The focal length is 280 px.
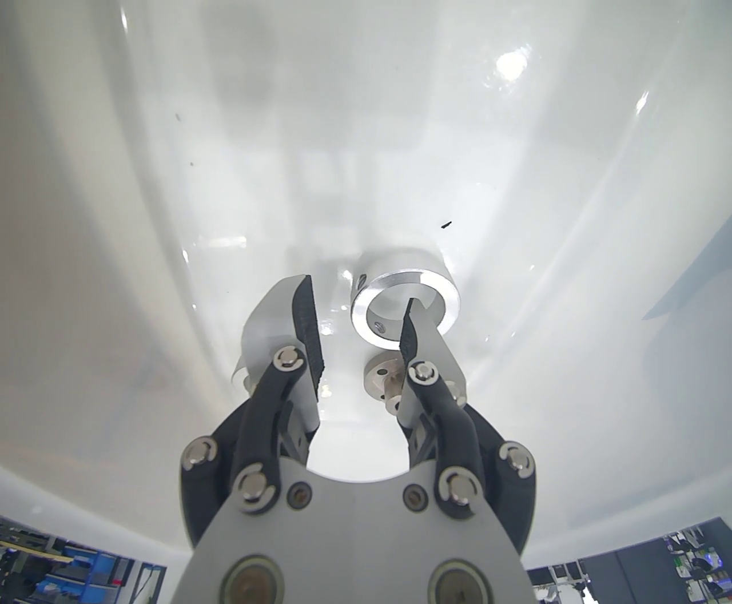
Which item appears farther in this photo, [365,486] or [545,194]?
[545,194]

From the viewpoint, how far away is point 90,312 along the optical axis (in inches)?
4.60

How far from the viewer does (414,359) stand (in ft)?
0.321

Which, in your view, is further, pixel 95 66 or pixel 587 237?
pixel 587 237

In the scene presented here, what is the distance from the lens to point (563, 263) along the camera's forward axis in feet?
0.419

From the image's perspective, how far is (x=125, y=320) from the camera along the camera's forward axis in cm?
13.5

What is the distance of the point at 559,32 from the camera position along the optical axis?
0.073 metres

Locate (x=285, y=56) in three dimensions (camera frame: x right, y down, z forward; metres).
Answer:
(-0.022, -0.076, 0.079)

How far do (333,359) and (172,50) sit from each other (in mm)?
154

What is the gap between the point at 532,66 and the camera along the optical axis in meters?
0.079

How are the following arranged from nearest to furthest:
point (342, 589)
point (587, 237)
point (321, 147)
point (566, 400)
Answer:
point (342, 589), point (321, 147), point (587, 237), point (566, 400)

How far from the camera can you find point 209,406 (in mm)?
204

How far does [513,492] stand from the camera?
64 mm

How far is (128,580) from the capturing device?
144.45 inches

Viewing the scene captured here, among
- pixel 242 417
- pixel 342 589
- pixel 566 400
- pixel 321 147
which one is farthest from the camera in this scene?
pixel 566 400

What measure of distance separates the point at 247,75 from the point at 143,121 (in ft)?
0.136

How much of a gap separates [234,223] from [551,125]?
0.125 m

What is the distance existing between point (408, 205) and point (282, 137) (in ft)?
0.173

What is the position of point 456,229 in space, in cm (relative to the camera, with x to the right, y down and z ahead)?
(4.3, -3.3, 11.6)

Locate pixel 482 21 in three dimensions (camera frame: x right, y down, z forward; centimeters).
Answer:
(3.7, -8.3, 7.3)

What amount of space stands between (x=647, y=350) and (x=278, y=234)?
25.4cm

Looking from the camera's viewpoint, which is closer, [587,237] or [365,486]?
[365,486]

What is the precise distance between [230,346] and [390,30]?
0.534 feet
